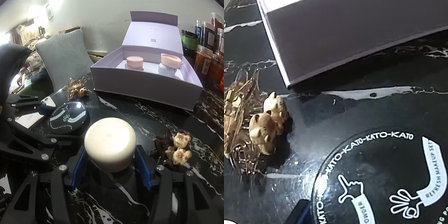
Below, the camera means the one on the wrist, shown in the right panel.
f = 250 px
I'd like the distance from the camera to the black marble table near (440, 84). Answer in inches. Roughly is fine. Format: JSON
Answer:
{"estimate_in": 6}
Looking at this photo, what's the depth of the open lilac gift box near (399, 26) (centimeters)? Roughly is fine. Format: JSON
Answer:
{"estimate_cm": 18}
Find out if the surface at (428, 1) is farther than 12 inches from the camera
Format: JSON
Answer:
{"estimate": false}
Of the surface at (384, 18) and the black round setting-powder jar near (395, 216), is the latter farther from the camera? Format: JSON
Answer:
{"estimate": false}
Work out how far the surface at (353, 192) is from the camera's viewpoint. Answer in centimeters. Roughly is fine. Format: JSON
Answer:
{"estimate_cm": 10}
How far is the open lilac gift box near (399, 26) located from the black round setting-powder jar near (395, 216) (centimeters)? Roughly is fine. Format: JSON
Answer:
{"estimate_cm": 14}
